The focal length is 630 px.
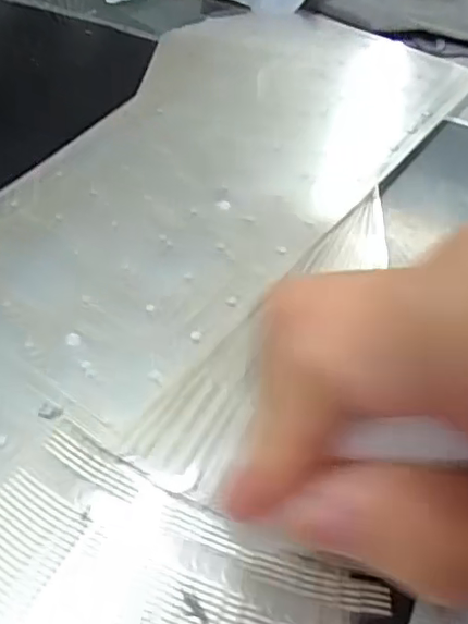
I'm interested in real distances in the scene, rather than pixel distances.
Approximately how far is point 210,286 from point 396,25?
24.0 cm

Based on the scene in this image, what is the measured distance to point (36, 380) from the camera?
0.175 meters

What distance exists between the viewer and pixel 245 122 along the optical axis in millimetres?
273

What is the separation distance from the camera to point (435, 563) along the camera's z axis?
0.352 feet

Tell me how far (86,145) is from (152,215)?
0.167 feet

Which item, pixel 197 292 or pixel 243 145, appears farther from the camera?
pixel 243 145

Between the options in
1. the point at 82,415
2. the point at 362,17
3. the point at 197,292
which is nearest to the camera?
the point at 82,415

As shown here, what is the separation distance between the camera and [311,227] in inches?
8.88

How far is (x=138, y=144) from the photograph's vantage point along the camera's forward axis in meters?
0.258

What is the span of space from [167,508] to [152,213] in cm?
11.1

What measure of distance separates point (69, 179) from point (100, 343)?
83 millimetres

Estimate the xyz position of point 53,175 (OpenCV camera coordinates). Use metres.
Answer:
(-0.071, -0.053, 0.242)

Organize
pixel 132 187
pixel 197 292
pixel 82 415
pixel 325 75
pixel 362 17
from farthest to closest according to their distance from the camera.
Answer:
pixel 362 17, pixel 325 75, pixel 132 187, pixel 197 292, pixel 82 415

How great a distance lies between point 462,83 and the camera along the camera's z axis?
0.316 metres

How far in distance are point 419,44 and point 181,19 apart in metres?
0.148

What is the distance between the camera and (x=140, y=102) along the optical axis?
0.280 meters

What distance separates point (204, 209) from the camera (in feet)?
0.749

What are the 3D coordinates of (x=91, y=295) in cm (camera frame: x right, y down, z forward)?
(-4.5, -0.5, 19.9)

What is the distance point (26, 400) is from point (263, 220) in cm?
10.4

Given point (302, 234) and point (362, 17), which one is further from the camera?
point (362, 17)

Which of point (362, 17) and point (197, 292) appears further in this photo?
point (362, 17)

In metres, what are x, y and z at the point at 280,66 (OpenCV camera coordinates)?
(0.023, -0.123, 0.312)

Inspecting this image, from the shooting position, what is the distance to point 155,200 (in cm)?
23.2
